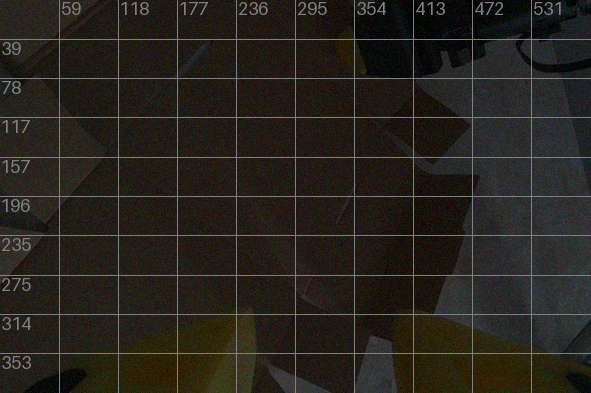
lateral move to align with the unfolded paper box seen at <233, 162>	6 cm left
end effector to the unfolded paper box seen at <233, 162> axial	17 cm
